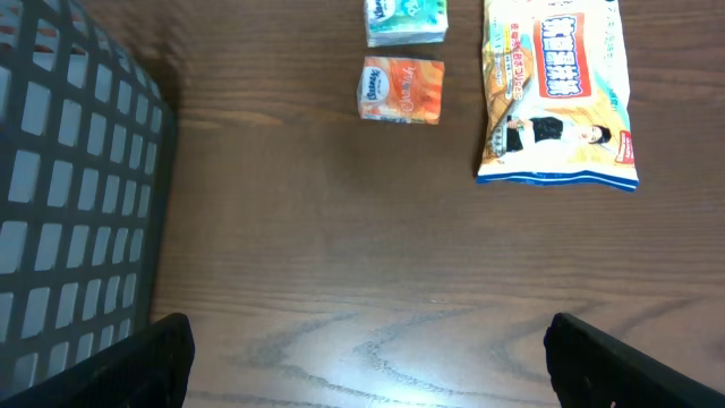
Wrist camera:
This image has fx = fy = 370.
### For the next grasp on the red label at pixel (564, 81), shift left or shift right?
Right.

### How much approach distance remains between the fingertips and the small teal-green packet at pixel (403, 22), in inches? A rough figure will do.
12 inches.

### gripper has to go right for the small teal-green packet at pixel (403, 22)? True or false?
True.

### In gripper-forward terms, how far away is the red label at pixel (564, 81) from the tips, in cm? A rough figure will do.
26 centimetres.

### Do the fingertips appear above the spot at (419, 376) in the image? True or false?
True.

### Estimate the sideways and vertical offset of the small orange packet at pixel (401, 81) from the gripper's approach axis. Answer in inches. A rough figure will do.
Move 1 inch right and 1 inch up.

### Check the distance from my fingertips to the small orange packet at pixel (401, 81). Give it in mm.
276 millimetres.

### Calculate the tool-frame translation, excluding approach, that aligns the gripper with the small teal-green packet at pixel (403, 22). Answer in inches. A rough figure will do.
1 inch right; 3 inches up.

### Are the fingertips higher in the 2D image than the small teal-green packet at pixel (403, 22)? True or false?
False.

